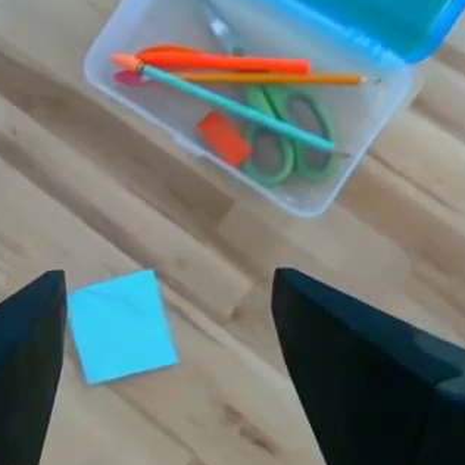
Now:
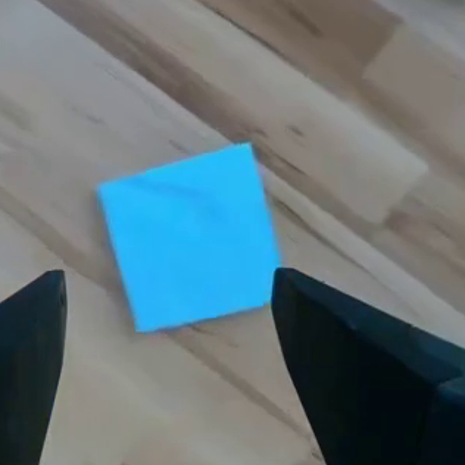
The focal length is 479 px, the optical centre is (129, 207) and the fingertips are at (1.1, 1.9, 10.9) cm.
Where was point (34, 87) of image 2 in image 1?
[27, 231]
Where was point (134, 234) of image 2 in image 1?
[86, 323]
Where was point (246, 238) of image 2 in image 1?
[152, 326]
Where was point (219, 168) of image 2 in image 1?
[136, 284]
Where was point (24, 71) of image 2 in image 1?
[21, 222]
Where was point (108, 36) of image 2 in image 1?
[70, 202]
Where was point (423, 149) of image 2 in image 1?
[250, 273]
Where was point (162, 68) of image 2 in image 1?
[103, 223]
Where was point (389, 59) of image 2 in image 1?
[229, 222]
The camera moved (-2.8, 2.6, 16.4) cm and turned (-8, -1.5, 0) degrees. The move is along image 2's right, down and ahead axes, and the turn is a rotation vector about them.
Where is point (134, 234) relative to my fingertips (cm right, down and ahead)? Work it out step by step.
In image 1: (86, 323)
Lens distortion: small
With the camera's turn undone = (86, 323) rotated by (8, 1.5, 0) degrees = (99, 254)
Disparity in x = 99 - 134 = -35 px
Pixels from centre = 99 - 129 = -30 px
Depth = (focal length * move right - pixels from centre * move ahead) / disparity = (479 * (-2.8) - (-30) * 16.4) / (-35) = (-1341.2 - (-492)) / (-35) = -849.2 / (-35) = 24.3 cm
Right of the camera = (x - centre x) * depth / focal length = (134 - 129) * 24.3 / 479 = 0.3 cm
Down from the camera = (y - centre y) * depth / focal length = (234 - 207) * 24.3 / 479 = 1.4 cm
From the fingertips = (right, down, depth) - fingertips = (0.3, 1.4, 24.3) - (1.1, 1.9, 10.9) = (-0.8, -0.5, 13.4) cm
Between the fingers? no
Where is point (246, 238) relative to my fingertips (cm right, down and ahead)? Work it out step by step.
In image 1: (152, 326)
Lens distortion: small
With the camera's turn undone = (152, 326) rotated by (8, 1.5, 0) degrees = (164, 257)
Disparity in x = 164 - 246 = -82 px
Pixels from centre = 164 - 129 = 35 px
Depth = (focal length * move right - pixels from centre * move ahead) / disparity = (479 * (-2.8) - 35 * 16.4) / (-82) = (-1341.2 - 574) / (-82) = -1915.2 / (-82) = 23.4 cm
Right of the camera = (x - centre x) * depth / focal length = (246 - 129) * 23.4 / 479 = 5.7 cm
Down from the camera = (y - centre y) * depth / focal length = (238 - 207) * 23.4 / 479 = 1.5 cm
From the fingertips = (right, down, depth) - fingertips = (5.7, 1.5, 23.4) - (1.1, 1.9, 10.9) = (4.6, -0.4, 12.5) cm
Between the fingers? no
